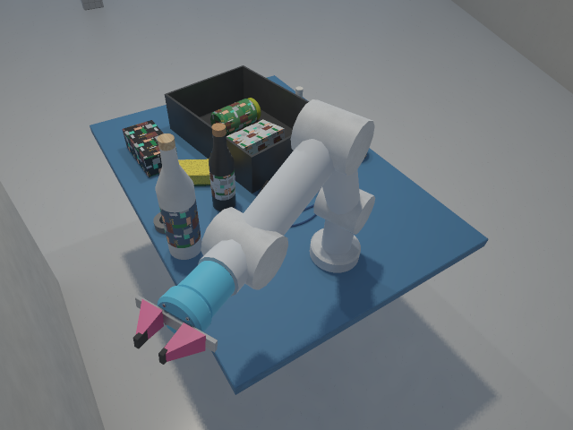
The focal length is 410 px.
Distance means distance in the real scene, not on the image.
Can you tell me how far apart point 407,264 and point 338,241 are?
0.617 ft

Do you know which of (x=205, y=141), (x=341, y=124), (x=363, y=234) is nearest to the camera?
(x=341, y=124)

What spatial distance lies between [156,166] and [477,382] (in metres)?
1.270

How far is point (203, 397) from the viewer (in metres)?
1.329

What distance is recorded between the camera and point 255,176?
105.0 centimetres

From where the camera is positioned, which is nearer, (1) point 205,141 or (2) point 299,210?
(2) point 299,210

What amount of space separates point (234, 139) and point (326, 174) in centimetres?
63.3

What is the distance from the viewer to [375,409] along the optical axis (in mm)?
1338

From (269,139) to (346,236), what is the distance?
17.71 inches

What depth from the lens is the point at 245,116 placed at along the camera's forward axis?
1.242 meters

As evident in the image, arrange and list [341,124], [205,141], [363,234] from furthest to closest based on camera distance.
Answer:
[205,141] > [363,234] > [341,124]

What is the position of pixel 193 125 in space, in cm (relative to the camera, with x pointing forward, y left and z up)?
(114.5, 26.2, 25.3)

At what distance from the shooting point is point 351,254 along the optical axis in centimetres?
90.6

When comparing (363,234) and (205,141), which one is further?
(205,141)

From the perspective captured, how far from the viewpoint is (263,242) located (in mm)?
544

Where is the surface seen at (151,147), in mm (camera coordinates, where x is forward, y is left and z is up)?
(1094, 366, 184)

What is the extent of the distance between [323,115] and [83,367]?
4.029 ft

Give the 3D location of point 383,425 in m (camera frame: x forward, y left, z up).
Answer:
(1.305, -0.306, -0.664)

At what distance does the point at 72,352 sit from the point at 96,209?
84.7cm

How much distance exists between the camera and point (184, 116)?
3.797 feet

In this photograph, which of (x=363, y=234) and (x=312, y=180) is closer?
(x=312, y=180)

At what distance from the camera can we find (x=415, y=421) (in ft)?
4.336

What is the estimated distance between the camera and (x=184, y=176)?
78.6 centimetres
